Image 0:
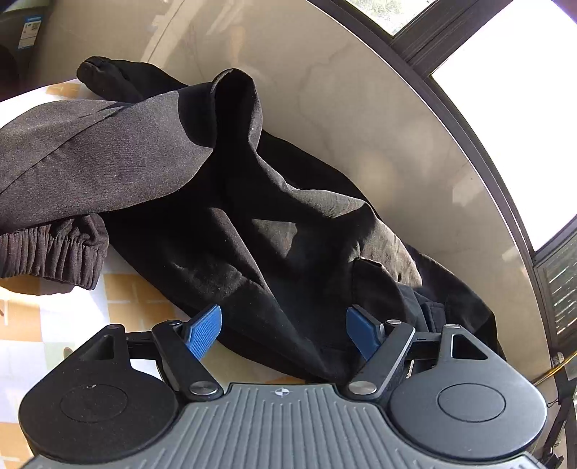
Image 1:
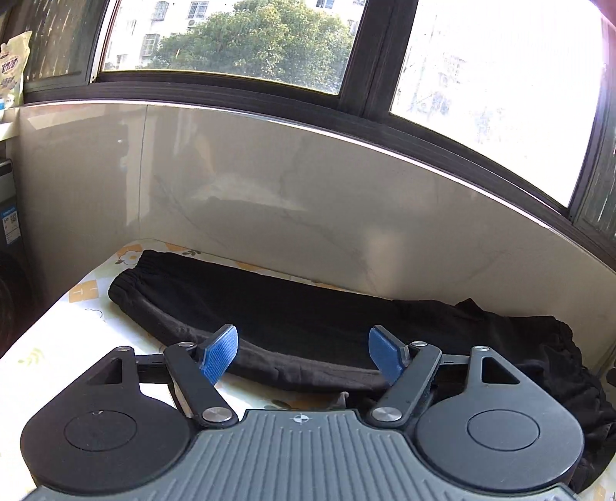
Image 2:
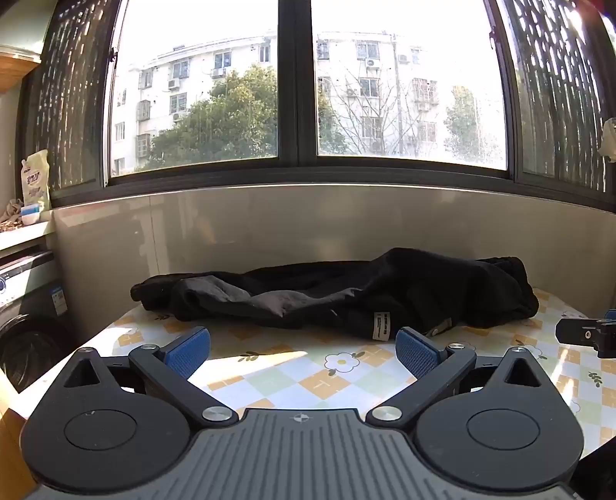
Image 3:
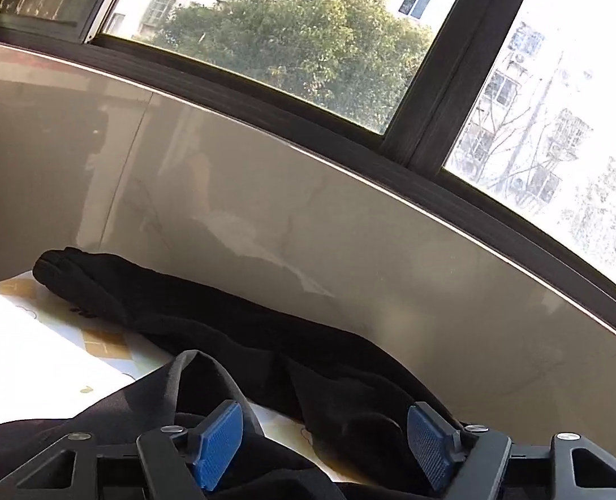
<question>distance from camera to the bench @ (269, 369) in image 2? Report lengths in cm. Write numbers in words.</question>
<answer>Forty-two centimetres</answer>
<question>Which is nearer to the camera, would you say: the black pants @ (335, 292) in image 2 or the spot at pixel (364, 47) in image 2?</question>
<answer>The black pants @ (335, 292) in image 2</answer>
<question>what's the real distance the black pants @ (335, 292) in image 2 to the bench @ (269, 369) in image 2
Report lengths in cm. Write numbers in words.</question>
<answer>Twenty-one centimetres</answer>
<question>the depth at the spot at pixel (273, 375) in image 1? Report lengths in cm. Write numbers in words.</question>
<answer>Thirty-two centimetres</answer>
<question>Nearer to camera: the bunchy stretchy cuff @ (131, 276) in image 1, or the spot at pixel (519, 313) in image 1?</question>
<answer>The bunchy stretchy cuff @ (131, 276) in image 1</answer>
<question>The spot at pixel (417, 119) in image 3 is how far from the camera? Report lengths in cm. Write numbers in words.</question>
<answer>Sixty-eight centimetres</answer>
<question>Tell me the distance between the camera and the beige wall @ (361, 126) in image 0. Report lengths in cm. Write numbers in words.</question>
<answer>Forty-one centimetres</answer>
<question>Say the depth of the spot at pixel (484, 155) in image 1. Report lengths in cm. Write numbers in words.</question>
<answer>Fifty-three centimetres</answer>
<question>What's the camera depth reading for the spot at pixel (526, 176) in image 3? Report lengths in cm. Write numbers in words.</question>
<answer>Sixty-seven centimetres</answer>
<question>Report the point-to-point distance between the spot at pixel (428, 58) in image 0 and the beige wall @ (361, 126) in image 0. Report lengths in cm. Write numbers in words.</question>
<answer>Twenty-six centimetres</answer>
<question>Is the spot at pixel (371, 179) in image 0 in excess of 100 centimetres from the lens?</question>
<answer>Nope</answer>
